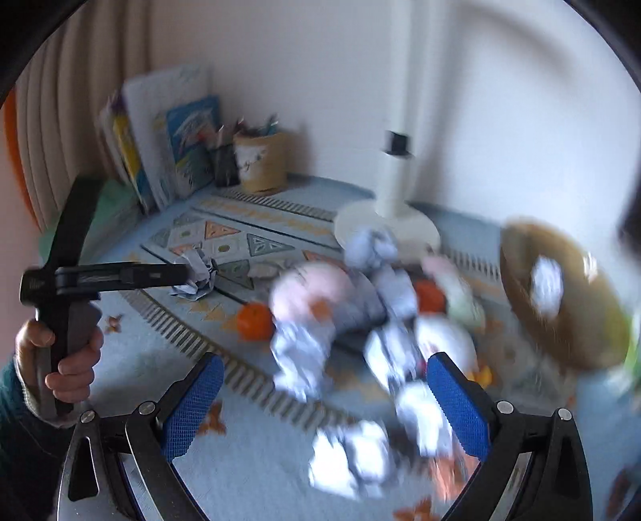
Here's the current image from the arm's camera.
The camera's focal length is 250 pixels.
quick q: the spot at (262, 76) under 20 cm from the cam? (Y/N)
N

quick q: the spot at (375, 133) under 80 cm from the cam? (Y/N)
Y

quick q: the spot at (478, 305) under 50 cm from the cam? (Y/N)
Y

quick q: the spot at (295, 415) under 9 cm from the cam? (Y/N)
N

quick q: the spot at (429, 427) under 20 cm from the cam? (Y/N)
Y

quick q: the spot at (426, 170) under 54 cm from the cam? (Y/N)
Y

